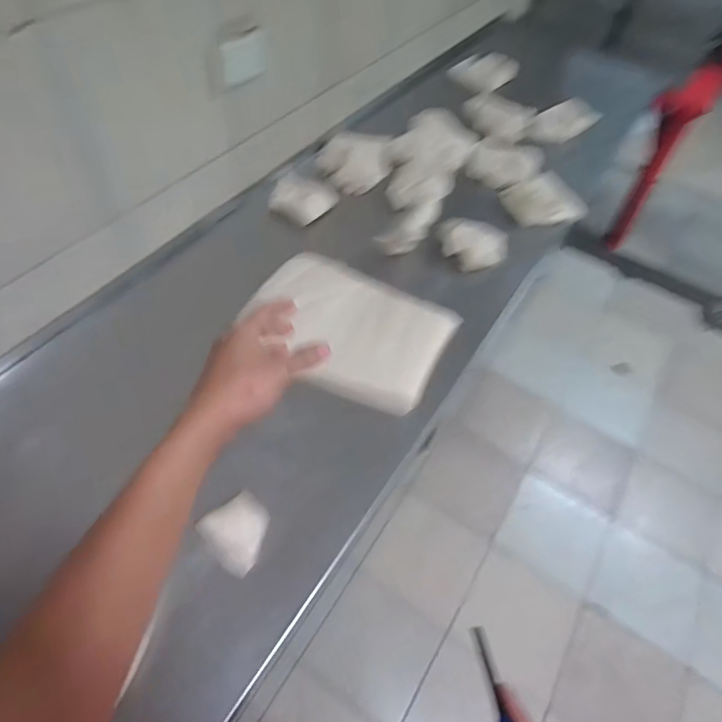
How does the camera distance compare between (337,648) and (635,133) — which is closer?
(337,648)

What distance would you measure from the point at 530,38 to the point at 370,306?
134.2cm

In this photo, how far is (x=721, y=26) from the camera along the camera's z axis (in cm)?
200.1

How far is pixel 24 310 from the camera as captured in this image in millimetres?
781

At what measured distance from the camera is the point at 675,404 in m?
1.889

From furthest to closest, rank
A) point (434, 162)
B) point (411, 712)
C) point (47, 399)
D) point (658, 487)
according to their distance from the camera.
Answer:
point (658, 487) > point (411, 712) > point (434, 162) > point (47, 399)

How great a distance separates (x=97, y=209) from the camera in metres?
0.803

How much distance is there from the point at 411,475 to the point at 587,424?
0.868 metres

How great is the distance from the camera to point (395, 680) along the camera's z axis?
1.291m

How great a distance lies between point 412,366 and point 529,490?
3.212 ft

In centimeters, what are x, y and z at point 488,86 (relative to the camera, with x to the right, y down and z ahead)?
(38.6, -83.3, 150.4)

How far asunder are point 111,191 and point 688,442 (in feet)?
6.631

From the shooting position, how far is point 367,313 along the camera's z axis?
0.920 metres

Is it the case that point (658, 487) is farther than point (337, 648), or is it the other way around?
point (658, 487)

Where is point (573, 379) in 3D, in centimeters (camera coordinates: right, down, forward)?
(85.4, 7.5, 199.6)

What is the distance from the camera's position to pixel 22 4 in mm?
596

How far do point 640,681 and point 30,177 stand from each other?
171.5 centimetres

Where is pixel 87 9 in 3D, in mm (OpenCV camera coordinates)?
(-360, -462, 652)

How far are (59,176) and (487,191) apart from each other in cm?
90.5

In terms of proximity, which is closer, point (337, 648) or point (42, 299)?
point (42, 299)

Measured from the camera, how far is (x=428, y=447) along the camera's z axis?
1580 millimetres

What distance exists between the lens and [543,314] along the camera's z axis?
2012 mm

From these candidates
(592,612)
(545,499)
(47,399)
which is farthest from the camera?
(545,499)
